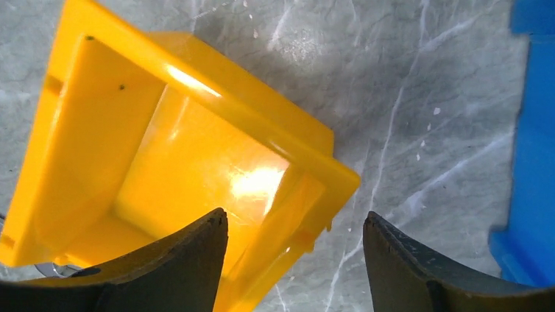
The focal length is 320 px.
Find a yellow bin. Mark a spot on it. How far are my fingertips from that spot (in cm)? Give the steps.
Where the fingertips would meet: pixel (295, 216), depth ≈ 14.9 cm
Yellow bin: pixel (169, 139), depth ≈ 20.4 cm
Ahead = object depth - fingertip depth = 20.4 - 14.9 = 5.5 cm
Right of the fingertips ≈ -8.3 cm
Down from the fingertips ≈ -4.3 cm
Straight-line distance = sqrt(ahead^2 + right^2 + down^2) = sqrt(5.5^2 + (-8.3)^2 + (-4.3)^2) = 10.8 cm
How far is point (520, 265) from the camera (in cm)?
17.5
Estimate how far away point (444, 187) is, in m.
0.202
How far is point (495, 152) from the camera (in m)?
0.190
